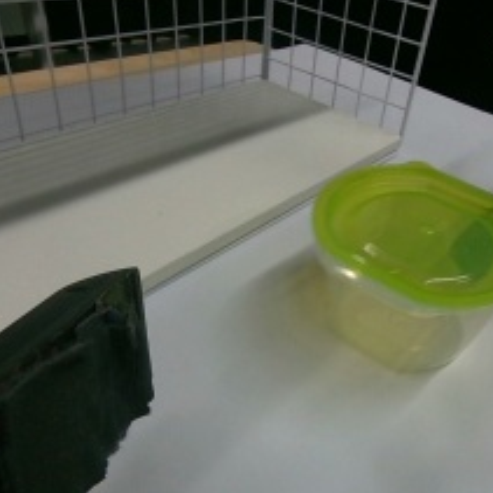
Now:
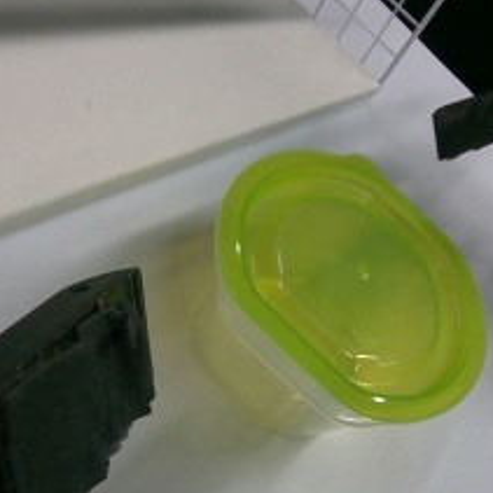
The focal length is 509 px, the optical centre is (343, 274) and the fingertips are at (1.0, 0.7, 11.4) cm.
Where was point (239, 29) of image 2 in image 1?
[273, 132]
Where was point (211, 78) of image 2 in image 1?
[254, 171]
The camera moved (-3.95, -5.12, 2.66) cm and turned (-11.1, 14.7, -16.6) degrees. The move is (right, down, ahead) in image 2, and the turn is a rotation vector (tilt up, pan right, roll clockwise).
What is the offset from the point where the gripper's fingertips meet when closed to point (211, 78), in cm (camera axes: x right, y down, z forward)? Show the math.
Match in image 1: (254, 171)
Lens distortion: small
Without the rotation = (254, 171) rotated by (11.1, -14.7, 16.6) degrees = (155, 5)
Parallax in y = 5 - 78 = -73 px
Pixels from centre = 5 - 274 = -269 px
Depth = (focal length × move down - pixels from centre × move ahead) / parallax = (509 × (-5.12) - (-269) × 2.66) / (-73) = (-2606.08 - (-715.54)) / (-73) = -1890.54 / (-73) = 25.9 cm
Right of the camera = (x - centre x) × depth / focal length = (211 - 343) × 25.9 / 509 = -6.7 cm
Down from the camera = (y - centre y) × depth / focal length = (78 - 274) × 25.9 / 509 = -10.0 cm
From the fingertips = (right, down, depth) - fingertips = (-6.7, -10.0, 25.9) - (1.0, 0.7, 11.4) = (-7.7, -10.7, 14.5) cm
Would the fingertips close on that exact spot? no
